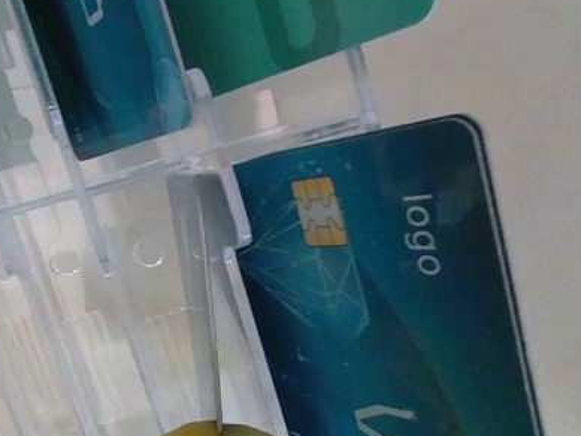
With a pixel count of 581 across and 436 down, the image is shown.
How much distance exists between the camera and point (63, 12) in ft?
0.326

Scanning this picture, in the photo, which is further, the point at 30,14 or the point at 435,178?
the point at 30,14

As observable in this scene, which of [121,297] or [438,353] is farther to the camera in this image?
[121,297]

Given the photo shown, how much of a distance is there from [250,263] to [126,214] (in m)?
0.074

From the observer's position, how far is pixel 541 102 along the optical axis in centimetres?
19.3

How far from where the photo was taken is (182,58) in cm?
9.4

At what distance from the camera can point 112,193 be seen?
0.554 feet

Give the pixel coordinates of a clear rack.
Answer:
(53, 288)

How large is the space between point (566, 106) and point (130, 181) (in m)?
0.136

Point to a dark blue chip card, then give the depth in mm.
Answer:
[396, 333], 90 mm

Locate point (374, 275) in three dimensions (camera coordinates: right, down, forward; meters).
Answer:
(0.012, 0.009, 0.090)

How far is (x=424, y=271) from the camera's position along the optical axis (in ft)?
0.277

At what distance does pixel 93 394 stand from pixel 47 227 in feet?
0.182

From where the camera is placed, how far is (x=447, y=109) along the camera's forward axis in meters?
0.188

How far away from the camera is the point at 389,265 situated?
0.088 metres

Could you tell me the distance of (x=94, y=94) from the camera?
0.331ft

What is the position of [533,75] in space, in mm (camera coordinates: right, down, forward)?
(74, -43, 191)

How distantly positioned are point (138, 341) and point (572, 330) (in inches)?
5.67

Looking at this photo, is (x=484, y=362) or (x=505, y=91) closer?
(x=484, y=362)
